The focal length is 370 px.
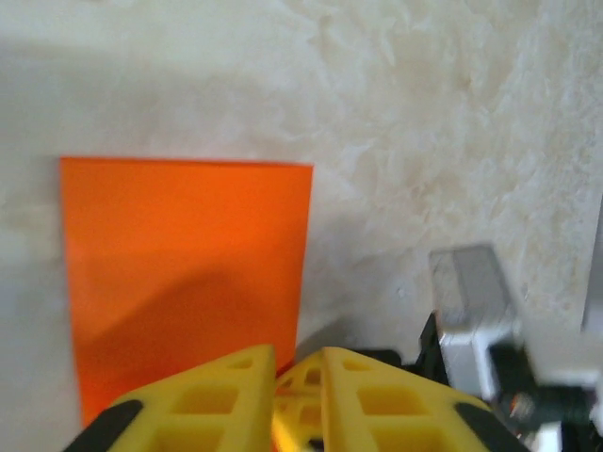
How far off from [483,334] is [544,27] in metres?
0.342

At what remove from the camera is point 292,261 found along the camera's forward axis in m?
0.180

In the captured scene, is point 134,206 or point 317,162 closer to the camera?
point 134,206

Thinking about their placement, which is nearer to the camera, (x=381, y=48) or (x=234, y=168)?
(x=234, y=168)

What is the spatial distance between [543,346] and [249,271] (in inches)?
4.30

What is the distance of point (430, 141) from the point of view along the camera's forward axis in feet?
0.794

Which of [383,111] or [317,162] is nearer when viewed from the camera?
[317,162]

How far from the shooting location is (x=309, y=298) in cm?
19.7

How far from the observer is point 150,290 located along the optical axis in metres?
0.139

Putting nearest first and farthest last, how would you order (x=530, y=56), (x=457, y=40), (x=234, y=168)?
(x=234, y=168) → (x=457, y=40) → (x=530, y=56)

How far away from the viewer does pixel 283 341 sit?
0.603 feet

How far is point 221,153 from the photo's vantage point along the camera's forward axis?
15.4 centimetres

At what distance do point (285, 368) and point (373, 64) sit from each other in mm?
168

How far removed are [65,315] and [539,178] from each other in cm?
40.8

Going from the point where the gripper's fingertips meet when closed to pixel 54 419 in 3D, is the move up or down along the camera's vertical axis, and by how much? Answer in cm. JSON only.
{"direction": "down", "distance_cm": 3.3}

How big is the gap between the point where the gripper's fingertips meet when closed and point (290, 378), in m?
0.095

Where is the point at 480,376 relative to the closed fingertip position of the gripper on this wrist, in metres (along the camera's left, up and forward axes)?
(-0.055, -0.011, 0.018)

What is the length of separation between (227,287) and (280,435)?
7.0 centimetres

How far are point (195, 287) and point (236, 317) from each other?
2.6 centimetres

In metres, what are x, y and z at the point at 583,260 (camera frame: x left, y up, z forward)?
(-0.390, -0.042, 0.495)

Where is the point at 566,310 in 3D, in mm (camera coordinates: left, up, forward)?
(-357, -107, 482)

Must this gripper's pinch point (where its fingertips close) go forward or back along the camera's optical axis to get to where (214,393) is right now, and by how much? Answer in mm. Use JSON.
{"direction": "back", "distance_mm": 21}

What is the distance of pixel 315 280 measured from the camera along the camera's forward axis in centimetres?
19.7

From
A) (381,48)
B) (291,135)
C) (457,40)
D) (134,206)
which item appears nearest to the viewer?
(134,206)

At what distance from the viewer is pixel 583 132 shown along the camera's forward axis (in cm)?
42.4

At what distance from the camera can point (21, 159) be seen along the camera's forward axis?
11.4 centimetres

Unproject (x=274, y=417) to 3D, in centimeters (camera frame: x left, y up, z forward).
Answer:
(0.9, -8.4, 16.5)
